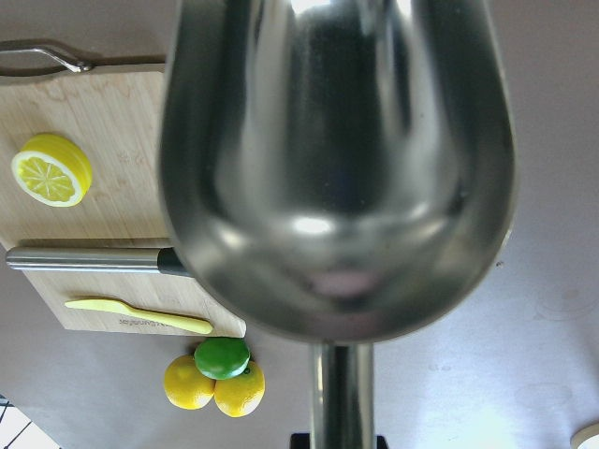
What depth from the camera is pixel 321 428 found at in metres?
0.09

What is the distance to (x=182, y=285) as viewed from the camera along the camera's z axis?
469mm

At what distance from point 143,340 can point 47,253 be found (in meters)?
0.20

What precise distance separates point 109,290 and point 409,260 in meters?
0.46

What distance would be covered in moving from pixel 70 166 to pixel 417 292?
33.2 cm

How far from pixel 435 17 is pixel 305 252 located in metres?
0.09

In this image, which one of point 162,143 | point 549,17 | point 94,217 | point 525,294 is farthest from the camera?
point 525,294

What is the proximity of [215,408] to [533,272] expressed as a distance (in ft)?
1.68

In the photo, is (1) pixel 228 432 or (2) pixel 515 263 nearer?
(2) pixel 515 263

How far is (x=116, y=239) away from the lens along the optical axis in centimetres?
43.1

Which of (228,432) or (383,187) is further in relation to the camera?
(228,432)

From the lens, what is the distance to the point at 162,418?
0.74 metres

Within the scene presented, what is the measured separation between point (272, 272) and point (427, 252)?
4.0 cm

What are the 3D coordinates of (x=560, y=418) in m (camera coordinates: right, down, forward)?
(0.358, 0.270, 0.595)

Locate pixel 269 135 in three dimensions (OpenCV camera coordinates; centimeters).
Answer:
(-0.8, -2.3, 11.4)

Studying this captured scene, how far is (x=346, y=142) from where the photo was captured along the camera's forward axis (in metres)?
0.11

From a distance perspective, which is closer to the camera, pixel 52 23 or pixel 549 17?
pixel 549 17

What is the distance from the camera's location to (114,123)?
34.2cm

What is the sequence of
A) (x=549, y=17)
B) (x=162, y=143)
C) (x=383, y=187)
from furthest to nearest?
(x=549, y=17), (x=162, y=143), (x=383, y=187)

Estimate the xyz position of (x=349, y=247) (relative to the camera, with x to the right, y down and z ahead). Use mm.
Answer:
(12, 6, 103)

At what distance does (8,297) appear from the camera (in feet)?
1.81

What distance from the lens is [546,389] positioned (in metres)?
0.55

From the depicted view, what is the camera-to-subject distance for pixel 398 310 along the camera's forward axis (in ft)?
0.35
